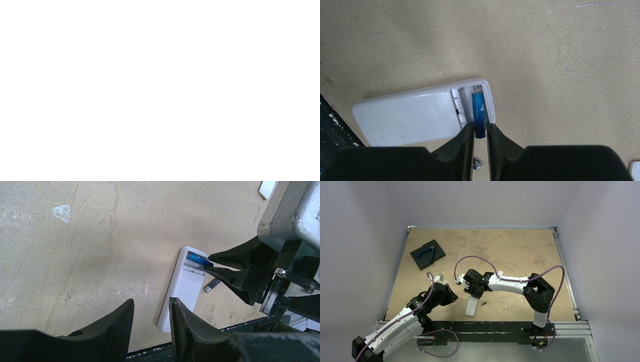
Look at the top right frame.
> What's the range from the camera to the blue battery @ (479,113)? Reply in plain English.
The blue battery @ (479,113) lies at roughly 142 millimetres from the camera.
